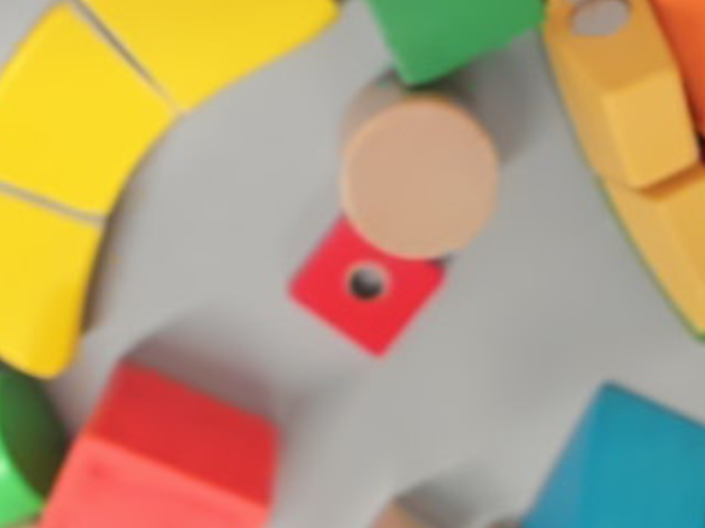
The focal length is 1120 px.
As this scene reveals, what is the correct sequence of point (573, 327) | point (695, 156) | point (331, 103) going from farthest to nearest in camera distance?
point (573, 327) → point (331, 103) → point (695, 156)

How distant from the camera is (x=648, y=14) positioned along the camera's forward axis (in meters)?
0.292

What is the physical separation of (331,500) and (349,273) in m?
0.081

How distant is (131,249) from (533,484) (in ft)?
0.487

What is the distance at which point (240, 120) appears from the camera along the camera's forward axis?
32.6 centimetres

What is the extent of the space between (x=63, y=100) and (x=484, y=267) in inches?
5.17

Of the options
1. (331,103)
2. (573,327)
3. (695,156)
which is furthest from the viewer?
(573,327)

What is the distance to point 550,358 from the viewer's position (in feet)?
1.147

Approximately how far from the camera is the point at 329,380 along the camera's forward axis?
1.153 feet

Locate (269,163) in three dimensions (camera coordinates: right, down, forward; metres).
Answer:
(-0.024, -0.030, 0.330)

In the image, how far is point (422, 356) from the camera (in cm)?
34.9

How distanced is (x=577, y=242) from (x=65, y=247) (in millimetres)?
149

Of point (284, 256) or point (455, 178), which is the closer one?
point (455, 178)

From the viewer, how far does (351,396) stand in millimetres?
353

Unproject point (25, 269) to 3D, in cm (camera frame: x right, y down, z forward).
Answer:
(-8.9, 0.2, 30.9)

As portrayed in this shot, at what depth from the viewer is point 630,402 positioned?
1.152 feet

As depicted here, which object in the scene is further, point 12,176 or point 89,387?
point 89,387

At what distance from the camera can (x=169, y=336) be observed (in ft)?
1.135

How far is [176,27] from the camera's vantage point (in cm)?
28.9

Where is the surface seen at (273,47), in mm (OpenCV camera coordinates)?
(-21, -57, 298)

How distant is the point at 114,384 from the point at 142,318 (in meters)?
0.025

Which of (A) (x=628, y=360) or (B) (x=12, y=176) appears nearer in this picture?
(B) (x=12, y=176)

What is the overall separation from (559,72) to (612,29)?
2.1 cm
